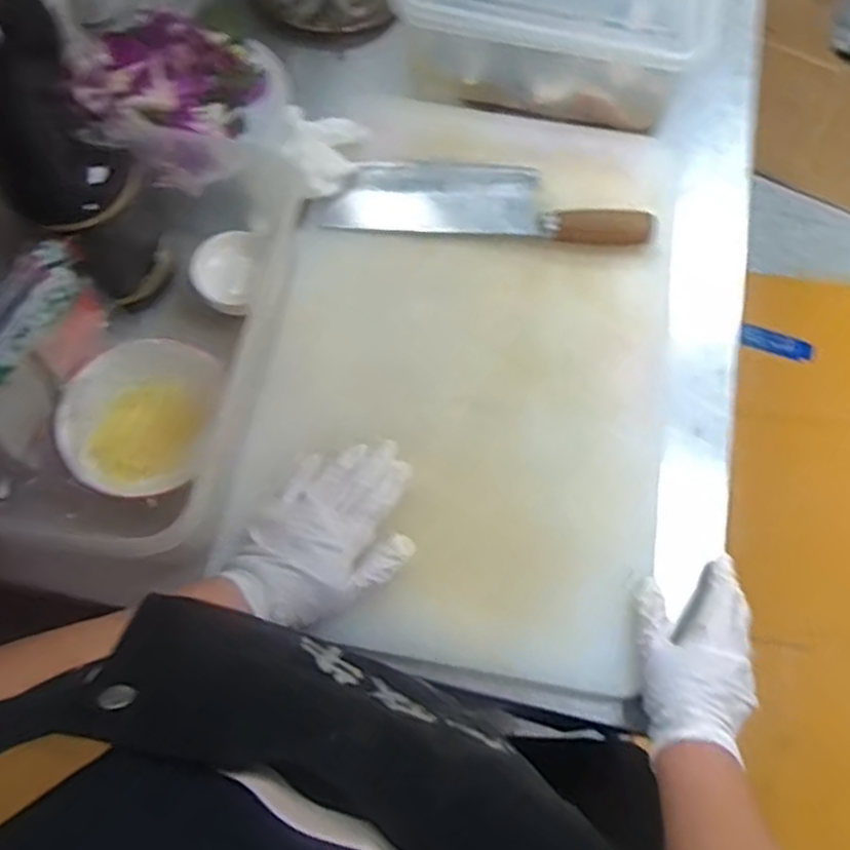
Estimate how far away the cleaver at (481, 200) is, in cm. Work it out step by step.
Edges: (313, 204), (653, 226)
Physical size: about 32.0 cm
Apparent size = sqrt((653 - 313)^2 + (226 - 204)^2) = 341 px
Focal length: about 780 px
Depth = focal length * physical size / apparent size = 780 * 32.0 / 341 = 73.2 cm
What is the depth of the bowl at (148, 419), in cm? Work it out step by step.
Edges: (53, 419), (215, 417)
Physical size: about 13.0 cm
Apparent size = sqrt((215 - 53)^2 + (419 - 417)^2) = 162 px
Depth = focal length * physical size / apparent size = 780 * 13.0 / 162 = 62.6 cm
